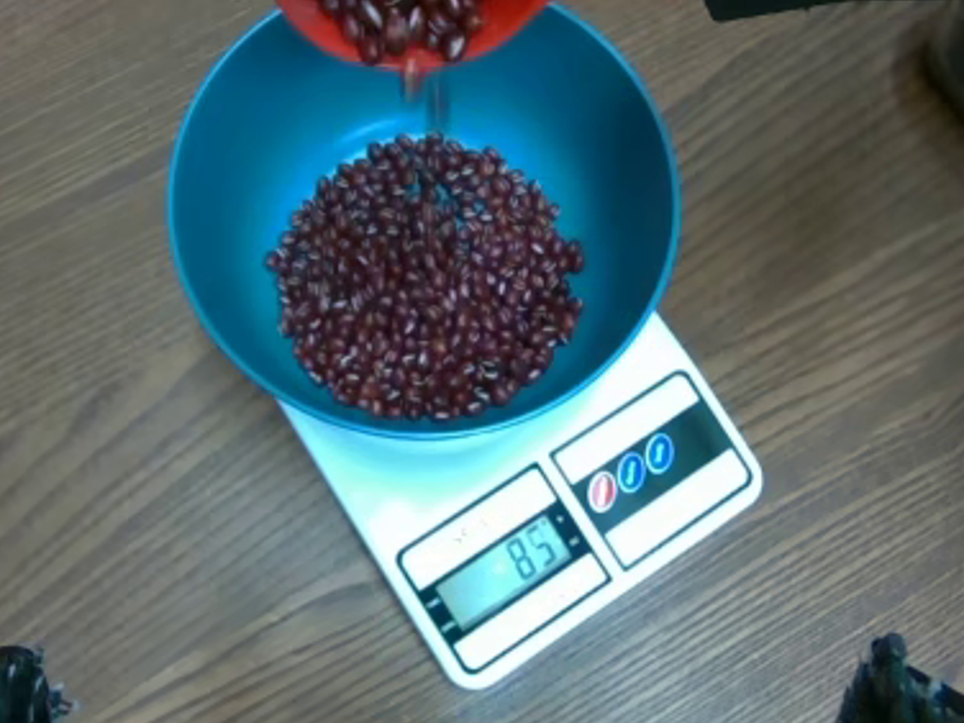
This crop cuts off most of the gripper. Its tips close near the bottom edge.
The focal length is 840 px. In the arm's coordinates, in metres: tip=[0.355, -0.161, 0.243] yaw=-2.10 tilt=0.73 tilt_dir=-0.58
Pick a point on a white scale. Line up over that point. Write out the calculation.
White scale: pixel (521, 519)
Going straight down, the gripper lands at: (429, 654)
Gap right in the picture ≈ 0.035 m
Gap up in the picture ≈ 0.052 m
Picture right, in the arm's axes = (cos(yaw), sin(yaw)) = (cos(-2.10), sin(-2.10)) = (-0.505, -0.863)
Picture up, in the arm's axes = (-sin(yaw), cos(yaw)) = (0.863, -0.505)
Move = gap right × picture right + gap up × picture up = 0.035 × (-0.505, -0.863) + 0.052 × (0.863, -0.505) = (0.027, -0.056) m
Goal = tip + move = (0.355, -0.161) + (0.027, -0.056) = (0.382, -0.217) m
Distance to move = √(0.027² + (-0.056)²) = 0.062 m
Lined up before the move (within 0.02 m)? 0.062 ≥ 0.02, so no
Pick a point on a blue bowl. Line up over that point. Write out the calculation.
Blue bowl: pixel (549, 101)
Going straight down, the gripper lands at: (429, 654)
Gap right in the picture ≈ 0.042 m
Gap up in the picture ≈ 0.204 m
Picture right, in the arm's axes = (cos(yaw), sin(yaw)) = (cos(-2.10), sin(-2.10)) = (-0.505, -0.863)
Picture up, in the arm's axes = (-sin(yaw), cos(yaw)) = (0.863, -0.505)
Move = gap right × picture right + gap up × picture up = 0.042 × (-0.505, -0.863) + 0.204 × (0.863, -0.505) = (0.155, -0.139) m
Goal = tip + move = (0.355, -0.161) + (0.155, -0.139) = (0.510, -0.300) m
Distance to move = √(0.155² + (-0.139)²) = 0.208 m
Lined up before the move (within 0.02 m)? 0.208 ≥ 0.02, so no
